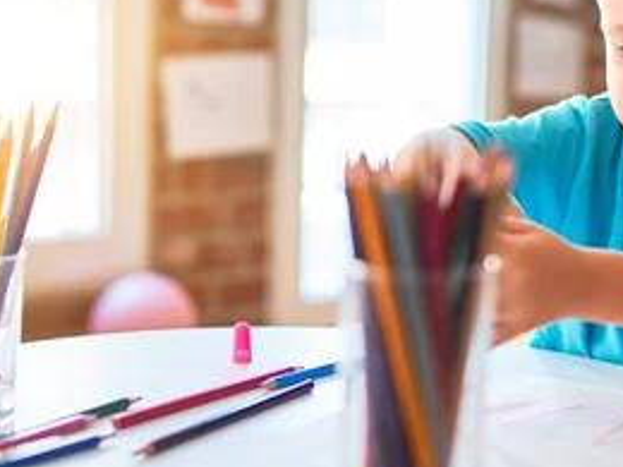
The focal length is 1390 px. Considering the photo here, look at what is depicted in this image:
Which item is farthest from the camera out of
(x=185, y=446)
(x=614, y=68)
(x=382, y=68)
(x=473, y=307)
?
(x=382, y=68)

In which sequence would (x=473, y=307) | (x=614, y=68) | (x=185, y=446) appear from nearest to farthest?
(x=473, y=307)
(x=185, y=446)
(x=614, y=68)

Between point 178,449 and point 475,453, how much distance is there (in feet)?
0.82

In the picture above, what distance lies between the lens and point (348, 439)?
0.61m

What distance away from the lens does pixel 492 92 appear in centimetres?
352

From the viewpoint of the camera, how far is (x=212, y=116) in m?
2.79

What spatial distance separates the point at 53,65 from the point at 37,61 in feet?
0.12

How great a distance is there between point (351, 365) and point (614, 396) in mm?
383

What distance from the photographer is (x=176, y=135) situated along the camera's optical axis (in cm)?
271

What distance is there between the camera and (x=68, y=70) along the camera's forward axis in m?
2.62

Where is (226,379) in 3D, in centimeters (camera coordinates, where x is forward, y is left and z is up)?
(96, 6, -10)

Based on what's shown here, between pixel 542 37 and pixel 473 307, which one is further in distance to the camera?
pixel 542 37

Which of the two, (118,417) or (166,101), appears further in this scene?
(166,101)

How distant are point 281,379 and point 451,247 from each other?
0.38 metres

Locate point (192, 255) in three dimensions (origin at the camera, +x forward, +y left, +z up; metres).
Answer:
(2.80, 0.23, -0.04)

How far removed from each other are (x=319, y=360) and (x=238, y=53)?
187 centimetres

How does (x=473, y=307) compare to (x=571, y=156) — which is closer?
(x=473, y=307)

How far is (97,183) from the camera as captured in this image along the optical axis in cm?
266

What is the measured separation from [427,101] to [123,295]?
1180 mm

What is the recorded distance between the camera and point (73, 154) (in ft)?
8.67

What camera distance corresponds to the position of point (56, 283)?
8.48 feet

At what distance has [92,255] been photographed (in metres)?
2.63

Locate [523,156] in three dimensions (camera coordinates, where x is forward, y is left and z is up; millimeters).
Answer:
(1198, -185, 67)
